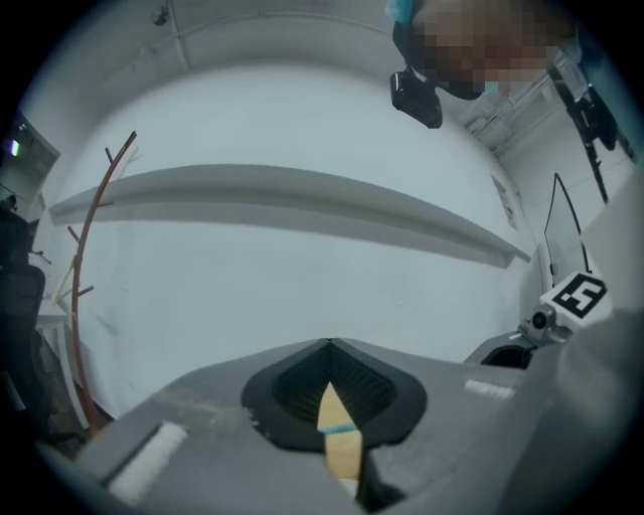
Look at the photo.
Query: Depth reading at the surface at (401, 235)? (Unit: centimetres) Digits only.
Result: 65.7
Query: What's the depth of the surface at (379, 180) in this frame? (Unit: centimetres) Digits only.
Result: 50.4
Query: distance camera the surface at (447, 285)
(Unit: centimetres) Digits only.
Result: 65.3
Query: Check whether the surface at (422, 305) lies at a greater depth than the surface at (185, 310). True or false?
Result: true
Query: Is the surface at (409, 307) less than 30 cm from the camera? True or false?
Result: false
